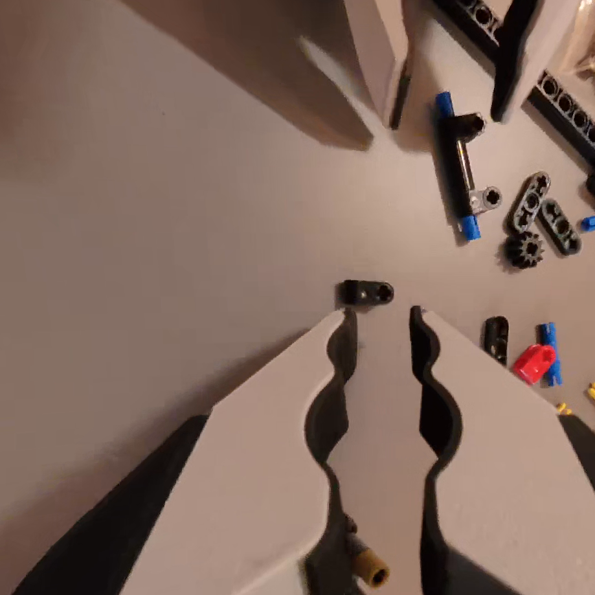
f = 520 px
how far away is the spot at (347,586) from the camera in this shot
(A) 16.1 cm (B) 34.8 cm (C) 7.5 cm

(C)

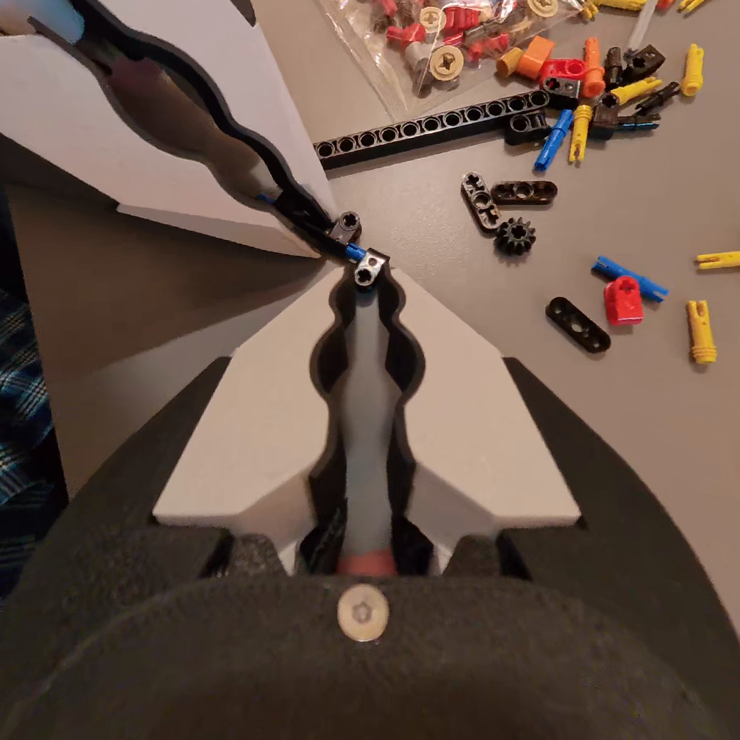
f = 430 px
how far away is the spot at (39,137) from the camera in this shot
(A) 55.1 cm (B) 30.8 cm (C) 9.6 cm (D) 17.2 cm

(C)

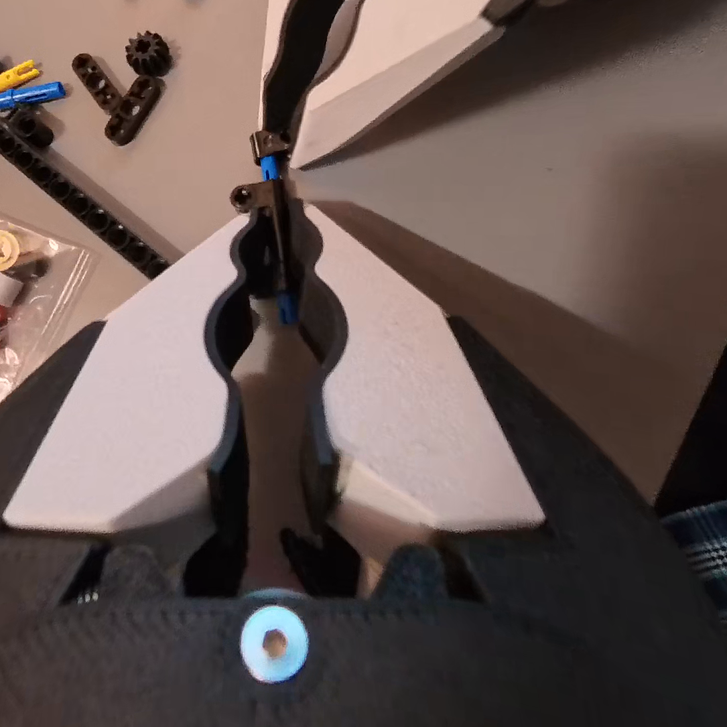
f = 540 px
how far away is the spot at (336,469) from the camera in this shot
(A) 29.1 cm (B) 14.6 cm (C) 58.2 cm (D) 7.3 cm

(D)

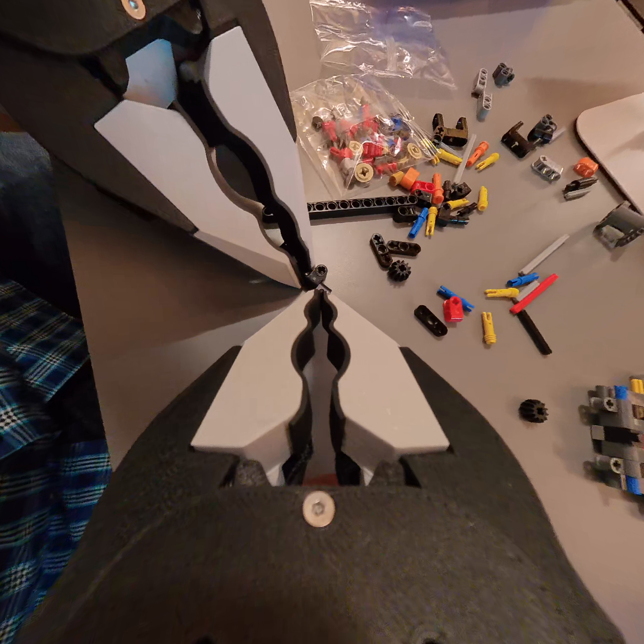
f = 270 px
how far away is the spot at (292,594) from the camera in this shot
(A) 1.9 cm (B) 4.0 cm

(B)

